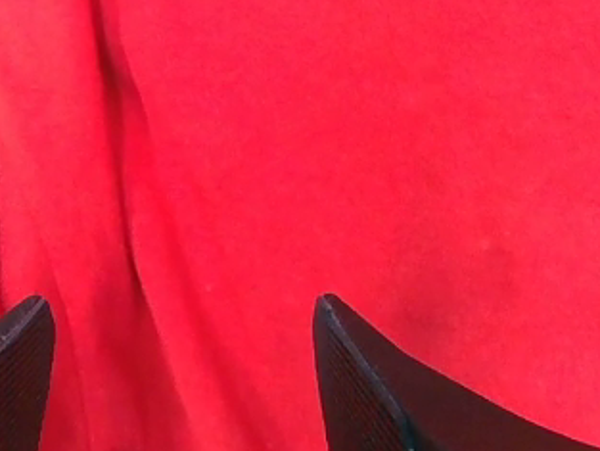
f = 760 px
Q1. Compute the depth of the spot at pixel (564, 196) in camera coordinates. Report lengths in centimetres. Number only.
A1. 18

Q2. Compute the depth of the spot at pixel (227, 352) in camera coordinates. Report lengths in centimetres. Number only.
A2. 20

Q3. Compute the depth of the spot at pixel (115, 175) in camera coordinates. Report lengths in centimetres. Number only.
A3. 19

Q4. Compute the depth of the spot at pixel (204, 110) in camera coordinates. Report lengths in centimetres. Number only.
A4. 19

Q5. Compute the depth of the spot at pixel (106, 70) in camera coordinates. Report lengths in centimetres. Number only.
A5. 19

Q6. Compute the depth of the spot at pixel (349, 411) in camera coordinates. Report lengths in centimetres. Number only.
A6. 11

